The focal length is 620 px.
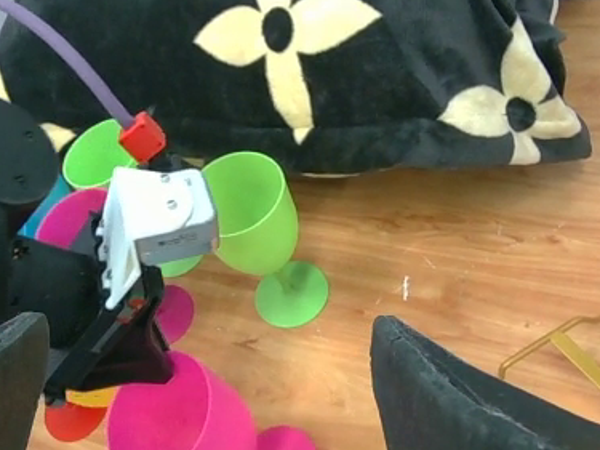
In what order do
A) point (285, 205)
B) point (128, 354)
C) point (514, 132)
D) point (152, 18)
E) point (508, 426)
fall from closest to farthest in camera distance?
point (508, 426) → point (128, 354) → point (285, 205) → point (514, 132) → point (152, 18)

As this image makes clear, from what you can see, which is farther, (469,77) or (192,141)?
(192,141)

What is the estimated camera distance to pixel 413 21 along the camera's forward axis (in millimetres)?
490

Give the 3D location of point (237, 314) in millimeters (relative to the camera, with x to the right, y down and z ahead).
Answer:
(-63, 90, 620)

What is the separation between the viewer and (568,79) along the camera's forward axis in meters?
0.687

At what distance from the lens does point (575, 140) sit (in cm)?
55.8

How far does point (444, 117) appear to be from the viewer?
1.635ft

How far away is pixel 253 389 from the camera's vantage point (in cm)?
56.8

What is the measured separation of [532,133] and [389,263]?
170mm

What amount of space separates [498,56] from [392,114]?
96mm

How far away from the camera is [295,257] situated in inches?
25.36

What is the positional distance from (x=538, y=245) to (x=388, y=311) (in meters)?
0.146

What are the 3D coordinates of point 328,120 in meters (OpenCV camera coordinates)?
(0.022, -0.085, 0.521)

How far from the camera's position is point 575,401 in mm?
494

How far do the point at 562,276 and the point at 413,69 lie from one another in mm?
225

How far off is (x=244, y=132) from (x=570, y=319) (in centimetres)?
32.0

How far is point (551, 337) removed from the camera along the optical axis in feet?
1.564

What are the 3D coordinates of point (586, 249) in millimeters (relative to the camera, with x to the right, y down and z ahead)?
(247, 22, 568)

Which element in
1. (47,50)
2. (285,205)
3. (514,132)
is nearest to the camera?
(285,205)

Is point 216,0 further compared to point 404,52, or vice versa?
point 216,0

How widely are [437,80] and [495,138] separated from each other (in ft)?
0.220

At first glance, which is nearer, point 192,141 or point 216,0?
point 216,0

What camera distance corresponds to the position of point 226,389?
0.410m
